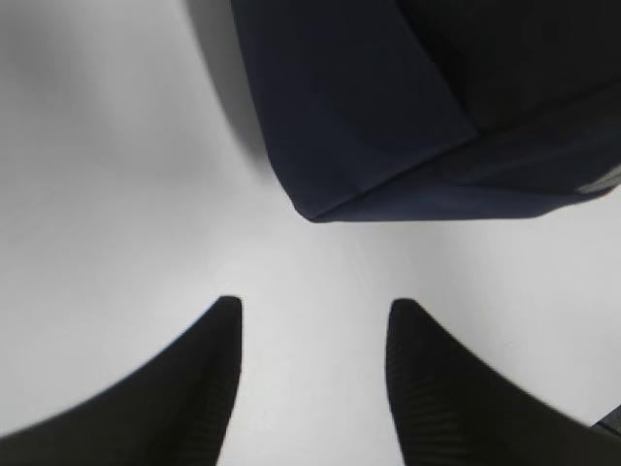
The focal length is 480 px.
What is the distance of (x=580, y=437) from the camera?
0.06 metres

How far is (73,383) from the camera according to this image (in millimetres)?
212

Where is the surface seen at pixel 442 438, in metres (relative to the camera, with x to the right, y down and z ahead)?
(0.022, 0.036, 0.079)

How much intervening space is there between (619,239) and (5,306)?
355 millimetres

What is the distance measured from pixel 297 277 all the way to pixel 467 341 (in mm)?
114

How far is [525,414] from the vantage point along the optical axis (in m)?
0.07

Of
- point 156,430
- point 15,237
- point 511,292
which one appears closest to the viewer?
point 156,430

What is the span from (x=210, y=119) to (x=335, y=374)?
14.6 cm

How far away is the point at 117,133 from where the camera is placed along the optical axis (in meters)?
0.22

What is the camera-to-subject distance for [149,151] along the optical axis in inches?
8.71

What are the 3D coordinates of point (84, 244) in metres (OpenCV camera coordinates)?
(-0.100, 0.012, 0.213)

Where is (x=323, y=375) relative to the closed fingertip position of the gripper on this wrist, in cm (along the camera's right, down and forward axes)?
(0.5, 5.2, 13.2)

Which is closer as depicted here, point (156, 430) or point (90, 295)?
point (156, 430)

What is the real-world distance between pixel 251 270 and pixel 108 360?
0.248 ft

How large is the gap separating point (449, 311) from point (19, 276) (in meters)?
0.22

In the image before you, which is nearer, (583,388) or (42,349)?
(42,349)

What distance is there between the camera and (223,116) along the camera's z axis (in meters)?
0.23

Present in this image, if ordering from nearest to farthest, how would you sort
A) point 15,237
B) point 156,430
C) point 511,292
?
point 156,430 < point 15,237 < point 511,292

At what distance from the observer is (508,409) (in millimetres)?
71

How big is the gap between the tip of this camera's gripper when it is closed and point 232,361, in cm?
2.5

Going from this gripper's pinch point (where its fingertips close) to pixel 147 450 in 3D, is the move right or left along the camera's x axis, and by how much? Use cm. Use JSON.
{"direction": "left", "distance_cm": 2.1}

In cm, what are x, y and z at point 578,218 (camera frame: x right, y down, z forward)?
(17.2, 0.1, 30.9)

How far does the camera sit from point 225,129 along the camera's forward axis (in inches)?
9.16

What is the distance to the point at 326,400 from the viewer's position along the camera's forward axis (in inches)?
9.96

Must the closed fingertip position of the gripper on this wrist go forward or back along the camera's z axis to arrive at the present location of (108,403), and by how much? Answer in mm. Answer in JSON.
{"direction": "back", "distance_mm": 51}

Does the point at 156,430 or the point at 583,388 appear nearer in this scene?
the point at 156,430

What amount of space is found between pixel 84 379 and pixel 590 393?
30.5 centimetres
